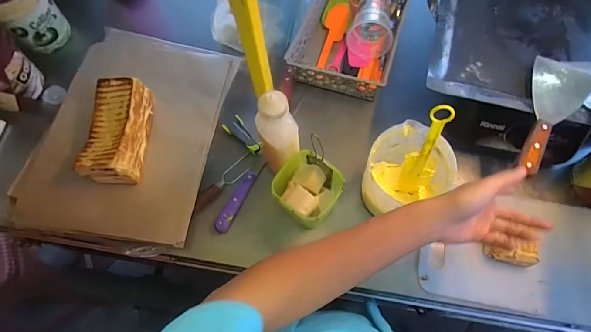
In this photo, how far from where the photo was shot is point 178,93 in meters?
0.683

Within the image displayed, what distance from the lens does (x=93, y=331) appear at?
127.7 cm

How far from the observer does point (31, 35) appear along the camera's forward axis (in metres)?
0.726

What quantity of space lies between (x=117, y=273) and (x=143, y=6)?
0.956 meters

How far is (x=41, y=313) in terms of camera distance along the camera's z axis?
3.831ft

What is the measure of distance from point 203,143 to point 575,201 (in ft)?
2.279

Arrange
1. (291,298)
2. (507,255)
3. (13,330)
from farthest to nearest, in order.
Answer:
(13,330) > (507,255) > (291,298)

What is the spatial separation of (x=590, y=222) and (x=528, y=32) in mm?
352

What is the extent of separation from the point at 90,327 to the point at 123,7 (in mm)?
1094

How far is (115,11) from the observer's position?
86.6 cm

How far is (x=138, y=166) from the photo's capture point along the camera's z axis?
2.025 ft

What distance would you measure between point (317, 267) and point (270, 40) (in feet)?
1.707

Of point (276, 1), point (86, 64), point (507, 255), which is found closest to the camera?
point (507, 255)

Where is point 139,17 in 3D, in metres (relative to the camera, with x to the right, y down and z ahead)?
(-0.391, -0.372, 0.895)

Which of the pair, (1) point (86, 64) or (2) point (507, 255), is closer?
(2) point (507, 255)

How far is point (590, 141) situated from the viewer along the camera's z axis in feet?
1.903

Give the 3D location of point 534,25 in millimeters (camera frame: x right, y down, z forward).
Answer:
(404, -236, 567)

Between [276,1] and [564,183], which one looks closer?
[564,183]

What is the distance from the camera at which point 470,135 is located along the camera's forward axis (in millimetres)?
627

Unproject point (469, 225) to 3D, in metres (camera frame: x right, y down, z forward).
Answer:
(0.206, 0.071, 0.398)

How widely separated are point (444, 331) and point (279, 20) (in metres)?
1.172

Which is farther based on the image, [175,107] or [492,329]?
[492,329]

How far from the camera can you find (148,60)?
705 millimetres
